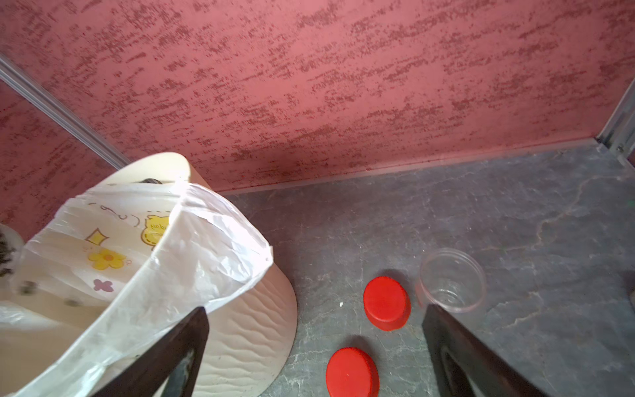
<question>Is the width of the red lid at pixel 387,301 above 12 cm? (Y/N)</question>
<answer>N</answer>
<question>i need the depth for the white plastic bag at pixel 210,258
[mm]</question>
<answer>194 mm</answer>
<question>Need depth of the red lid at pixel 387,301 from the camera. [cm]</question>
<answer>34 cm</answer>
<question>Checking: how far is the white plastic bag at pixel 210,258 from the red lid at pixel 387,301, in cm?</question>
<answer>27 cm</answer>
